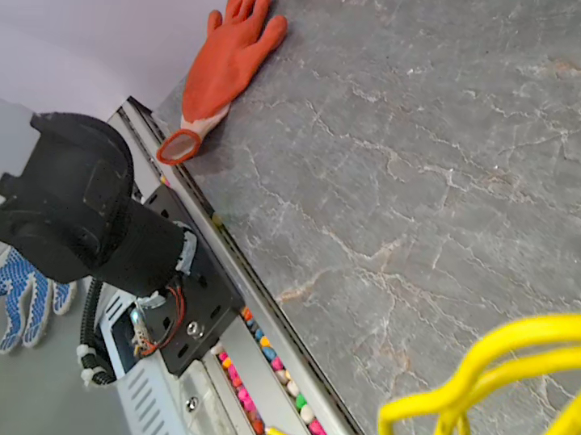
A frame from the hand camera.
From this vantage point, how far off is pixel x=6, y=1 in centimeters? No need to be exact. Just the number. 66
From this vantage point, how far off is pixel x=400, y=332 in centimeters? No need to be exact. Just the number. 33
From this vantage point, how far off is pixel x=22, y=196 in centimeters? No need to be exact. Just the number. 39
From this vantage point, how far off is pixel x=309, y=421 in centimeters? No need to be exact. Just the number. 35
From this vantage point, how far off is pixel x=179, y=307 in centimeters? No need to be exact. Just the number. 47
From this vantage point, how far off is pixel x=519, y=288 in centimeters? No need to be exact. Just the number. 28
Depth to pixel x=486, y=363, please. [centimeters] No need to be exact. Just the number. 9
